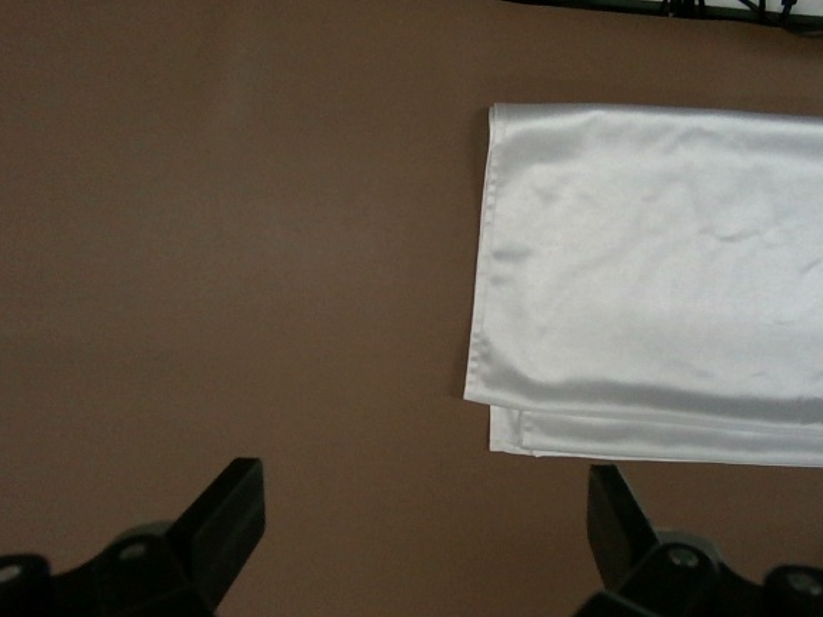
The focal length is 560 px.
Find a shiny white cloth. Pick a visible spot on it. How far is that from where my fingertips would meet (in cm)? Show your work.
Where the fingertips would meet: at (426, 489), depth ≈ 16.4 cm
Shiny white cloth: at (696, 273), depth ≈ 56.7 cm
Forward = object depth - fingertip depth = 56.7 - 16.4 = 40.3 cm
Right of the fingertips ≈ 25.2 cm
Down from the fingertips ≈ -6.9 cm
Total distance = √(forward² + right² + down²) = √(40.3² + 25.2² + (-6.9)²) = 48.0 cm
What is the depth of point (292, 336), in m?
0.58
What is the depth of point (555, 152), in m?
0.56
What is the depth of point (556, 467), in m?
0.57
